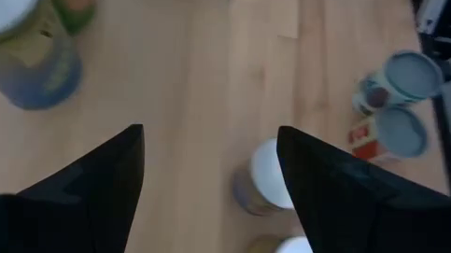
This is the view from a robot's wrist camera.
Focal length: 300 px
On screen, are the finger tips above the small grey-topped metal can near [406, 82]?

no

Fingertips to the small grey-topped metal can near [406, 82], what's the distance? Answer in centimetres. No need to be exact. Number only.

34

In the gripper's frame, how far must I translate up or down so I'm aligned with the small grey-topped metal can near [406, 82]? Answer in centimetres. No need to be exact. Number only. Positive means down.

6

